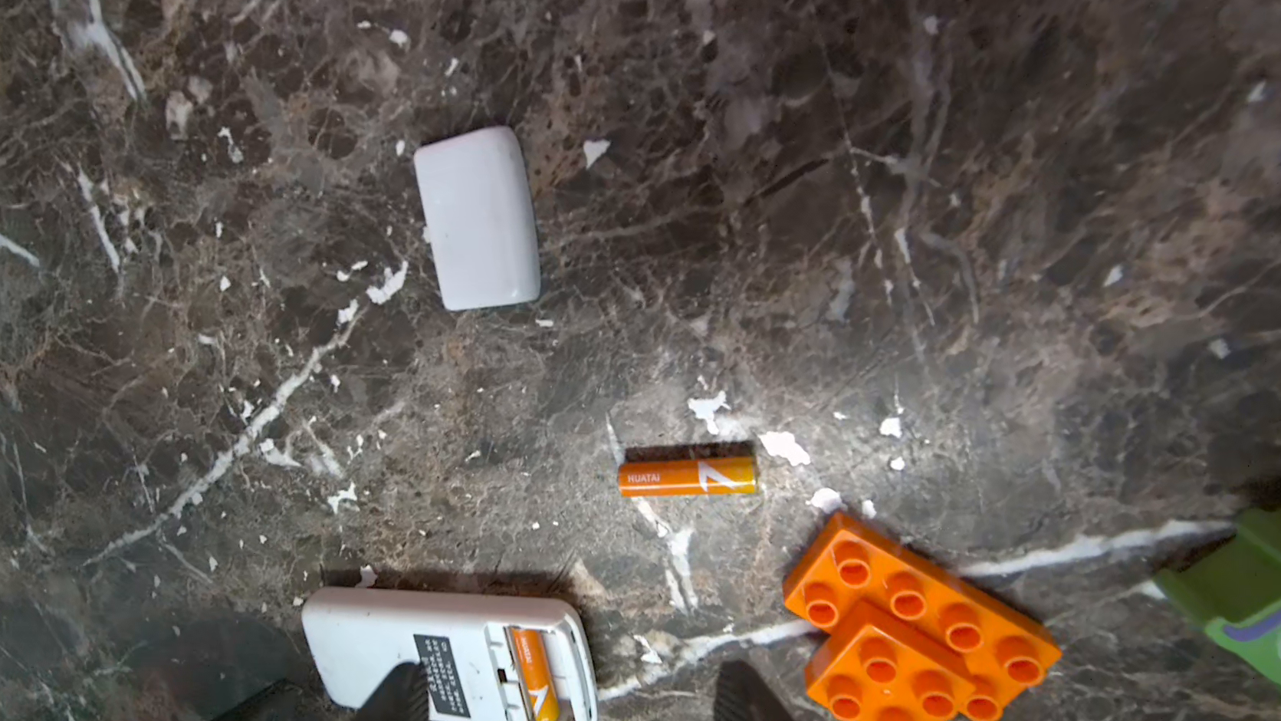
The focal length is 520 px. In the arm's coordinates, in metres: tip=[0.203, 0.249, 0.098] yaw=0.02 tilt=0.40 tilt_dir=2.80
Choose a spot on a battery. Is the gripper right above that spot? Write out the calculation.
Battery: pixel (727, 474)
Going straight down, the gripper lands at: (654, 480)
Error right in the picture: about 0.021 m
Error up in the picture: about 0.007 m
Picture right, in the arm's axes = (cos(yaw), sin(yaw)) = (cos(0.02), sin(0.02)) = (1.000, 0.020)
Picture up, in the arm's axes = (-sin(yaw), cos(yaw)) = (-0.020, 1.000)
Move = error right * picture right + error up * picture up = 0.021 * (1.000, 0.020) + 0.007 * (-0.020, 1.000) = (0.021, 0.007) m
Target = tip + move = (0.203, 0.249) + (0.021, 0.007) = (0.224, 0.256) m
Length of the move = sqrt(0.021^2 + 0.007^2) = 0.022 m
Lined up (within 0.02 m)? 0.022 >= 0.02, so no
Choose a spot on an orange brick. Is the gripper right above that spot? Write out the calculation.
Orange brick: pixel (855, 567)
Going straight down, the gripper lands at: (654, 480)
Error right in the picture: about 0.059 m
Error up in the picture: about -0.015 m
Picture right, in the arm's axes = (cos(yaw), sin(yaw)) = (cos(0.02), sin(0.02)) = (1.000, 0.020)
Picture up, in the arm's axes = (-sin(yaw), cos(yaw)) = (-0.020, 1.000)
Move = error right * picture right + error up * picture up = 0.059 * (1.000, 0.020) + (-0.015) * (-0.020, 1.000) = (0.059, -0.014) m
Target = tip + move = (0.203, 0.249) + (0.059, -0.014) = (0.262, 0.235) m
Length of the move = sqrt(0.059^2 + (-0.014)^2) = 0.061 m
Lined up (within 0.02 m)? 0.061 >= 0.02, so no
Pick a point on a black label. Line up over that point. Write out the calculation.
Black label: pixel (446, 704)
Going straight down, the gripper lands at: (654, 480)
Error right in the picture: about -0.078 m
Error up in the picture: about -0.104 m
Picture right, in the arm's axes = (cos(yaw), sin(yaw)) = (cos(0.02), sin(0.02)) = (1.000, 0.020)
Picture up, in the arm's axes = (-sin(yaw), cos(yaw)) = (-0.020, 1.000)
Move = error right * picture right + error up * picture up = -0.078 * (1.000, 0.020) + (-0.104) * (-0.020, 1.000) = (-0.076, -0.106) m
Target = tip + move = (0.203, 0.249) + (-0.076, -0.106) = (0.127, 0.143) m
Length of the move = sqrt((-0.076)^2 + (-0.106)^2) = 0.130 m
Already lined up (within 0.02 m)? 0.130 >= 0.02, so no
